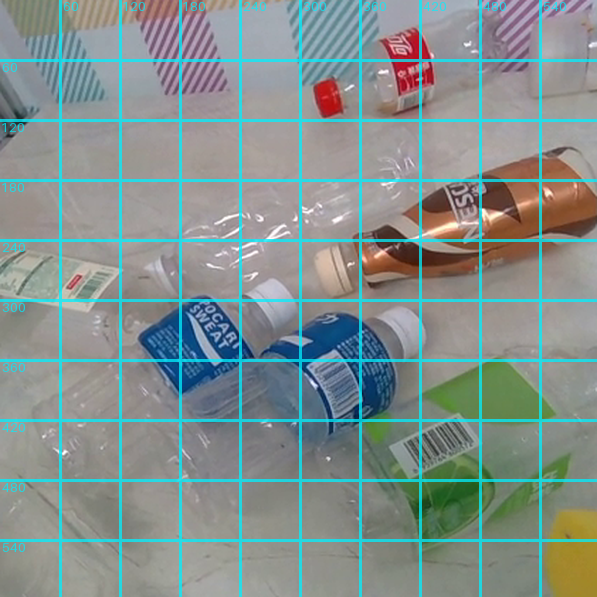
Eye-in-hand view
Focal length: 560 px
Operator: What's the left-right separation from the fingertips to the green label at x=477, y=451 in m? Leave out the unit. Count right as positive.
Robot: +0.087
